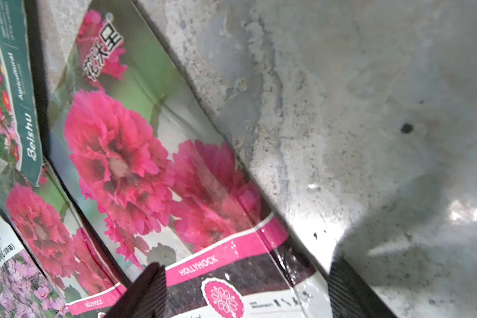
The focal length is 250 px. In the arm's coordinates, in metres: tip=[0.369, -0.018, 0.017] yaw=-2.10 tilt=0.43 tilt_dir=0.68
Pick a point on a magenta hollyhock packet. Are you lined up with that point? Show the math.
Magenta hollyhock packet: pixel (159, 185)
Where the gripper would land: (254, 252)
Error right in the image: about -0.048 m
Error up in the image: about 0.018 m
Image right, in the arm's axes = (cos(yaw), sin(yaw)) = (cos(-2.10), sin(-2.10)) = (-0.505, -0.863)
Image up, in the arm's axes = (-sin(yaw), cos(yaw)) = (0.863, -0.505)
Move = error right * image right + error up * image up = -0.048 * (-0.505, -0.863) + 0.018 * (0.863, -0.505) = (0.040, 0.032) m
New position = tip + move = (0.369, -0.018) + (0.040, 0.032) = (0.409, 0.014) m
Length of the move = sqrt(0.040^2 + 0.032^2) = 0.051 m
Lined up (within 0.02 m)? 0.051 >= 0.02, so no
